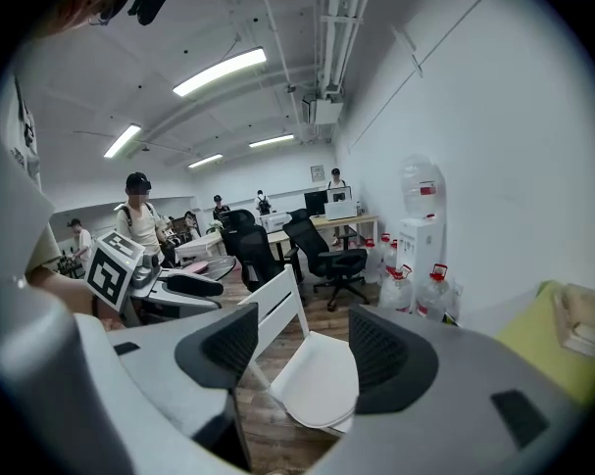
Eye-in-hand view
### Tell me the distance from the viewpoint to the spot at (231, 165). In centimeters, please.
Around 535.6 cm.

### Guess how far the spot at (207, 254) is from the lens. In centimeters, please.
About 221.6 cm.

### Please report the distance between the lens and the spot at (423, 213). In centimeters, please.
I'd say 98.9 cm.

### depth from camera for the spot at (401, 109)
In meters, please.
I'd say 1.040 m.

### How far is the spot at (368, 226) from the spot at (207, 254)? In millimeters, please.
3039 mm

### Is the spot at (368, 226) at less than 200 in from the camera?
Yes

